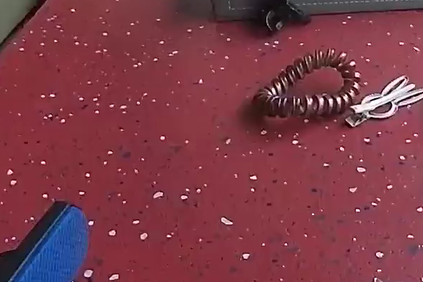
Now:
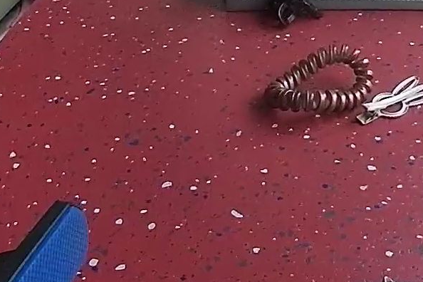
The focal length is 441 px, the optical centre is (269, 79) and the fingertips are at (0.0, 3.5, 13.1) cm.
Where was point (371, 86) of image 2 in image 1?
[359, 88]
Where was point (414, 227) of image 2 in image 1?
[405, 227]
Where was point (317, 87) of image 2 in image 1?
[304, 92]
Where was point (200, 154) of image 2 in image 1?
[190, 163]
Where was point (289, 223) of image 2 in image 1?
[278, 228]
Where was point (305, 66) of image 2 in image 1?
[292, 72]
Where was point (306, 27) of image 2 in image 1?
[295, 33]
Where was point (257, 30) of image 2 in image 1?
[246, 39]
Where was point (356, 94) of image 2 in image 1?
[344, 97]
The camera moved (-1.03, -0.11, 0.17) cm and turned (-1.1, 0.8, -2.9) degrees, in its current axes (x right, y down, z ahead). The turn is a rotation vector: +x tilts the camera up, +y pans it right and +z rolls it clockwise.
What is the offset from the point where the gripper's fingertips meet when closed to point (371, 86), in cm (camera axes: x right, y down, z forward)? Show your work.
Match in image 1: (359, 88)
Lens distortion: small
Corrected for the turn = (359, 88) rotated by (1.1, -0.8, 2.9) degrees = (352, 84)
Shift in x = 352 - 371 = -19 px
Pixels from centre = 352 - 269 = 83 px
Depth = (focal length * move right - pixels from centre * move ahead) / shift = (441 * (-1.03) - 83 * 0.17) / (-19) = (-454.23 - 14.11) / (-19) = -468.34 / (-19) = 24.6 cm
Right of the camera = (x - centre x) * depth / focal length = (371 - 269) * 24.6 / 441 = 5.7 cm
Down from the camera = (y - centre y) * depth / focal length = (86 - 79) * 24.6 / 441 = 0.4 cm
Offset = (right, down, depth) - fingertips = (5.7, 0.4, 24.6) - (0.0, 3.5, 13.1) = (5.7, -3.1, 11.5) cm
Between the fingers? no
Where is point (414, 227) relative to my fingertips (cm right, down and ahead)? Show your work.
Match in image 1: (405, 227)
Lens distortion: too large to triangulate
Depth: about 17.7 cm
Right of the camera: about 6.4 cm
Down from the camera: about 6.5 cm
Offset = (right, down, depth) - fingertips = (6.4, 6.5, 17.7) - (0.0, 3.5, 13.1) = (6.4, 3.0, 4.6) cm
Between the fingers? no
